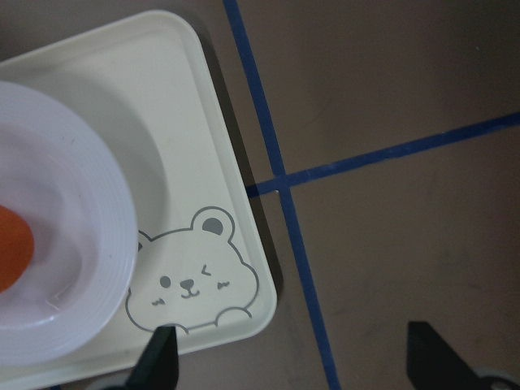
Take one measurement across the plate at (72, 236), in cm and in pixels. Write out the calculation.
True size ≈ 20.4 cm
Edge pixels: (68, 109), (68, 353)
Size in pixels = 353 - 109 = 244 px
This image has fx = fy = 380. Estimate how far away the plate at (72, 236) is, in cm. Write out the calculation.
Distance from the camera = focal length × true size / size in pixels = 380 × 20.4 / 244 = 31.8 cm
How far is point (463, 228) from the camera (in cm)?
29.6
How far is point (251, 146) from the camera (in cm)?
29.6
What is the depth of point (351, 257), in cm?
30.4
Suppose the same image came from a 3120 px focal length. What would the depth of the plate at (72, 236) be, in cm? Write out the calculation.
Distance from the camera = focal length × true size / size in pixels = 3120 × 20.4 / 244 = 260.9 cm
